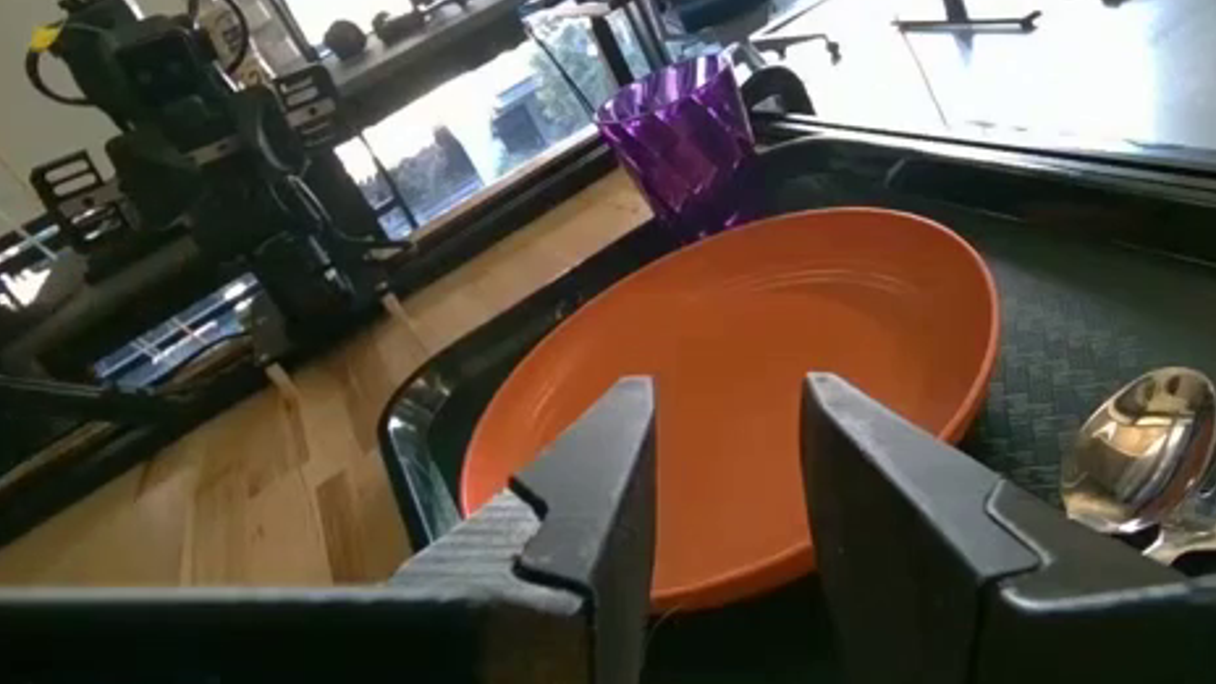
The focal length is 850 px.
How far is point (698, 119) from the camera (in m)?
0.502
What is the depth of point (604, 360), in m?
0.466
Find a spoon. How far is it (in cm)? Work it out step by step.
Pixel: (1133, 444)
Opposite edges: (1099, 407), (1182, 490)
Size in pixels = √((1182 − 1099)² + (490 − 407)²) = 117 px
Real size ≈ 3.5 cm
Distance = focal length × real size / size in pixels = 850 × 3.5 / 117 = 25.4 cm
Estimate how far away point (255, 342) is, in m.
0.727
